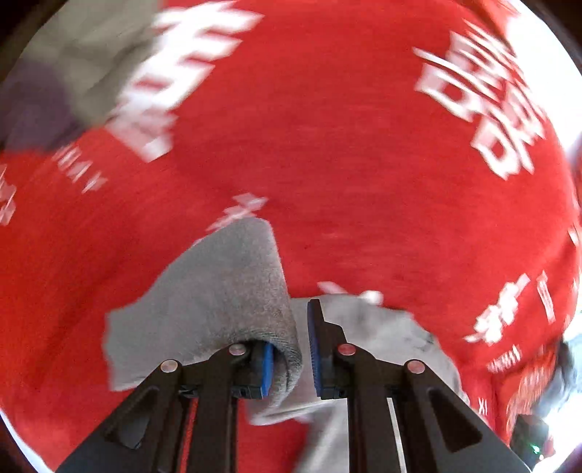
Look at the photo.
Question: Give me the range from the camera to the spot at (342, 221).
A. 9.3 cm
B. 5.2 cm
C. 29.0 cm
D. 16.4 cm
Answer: C.

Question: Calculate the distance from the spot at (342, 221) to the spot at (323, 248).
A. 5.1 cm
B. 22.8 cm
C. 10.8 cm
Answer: A.

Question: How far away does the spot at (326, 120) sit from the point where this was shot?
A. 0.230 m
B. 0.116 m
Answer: A.

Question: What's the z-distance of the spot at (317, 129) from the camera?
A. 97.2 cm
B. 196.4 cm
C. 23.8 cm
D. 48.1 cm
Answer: C.

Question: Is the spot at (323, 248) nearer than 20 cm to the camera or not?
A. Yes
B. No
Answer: B.

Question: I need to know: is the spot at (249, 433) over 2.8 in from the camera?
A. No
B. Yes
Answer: B.

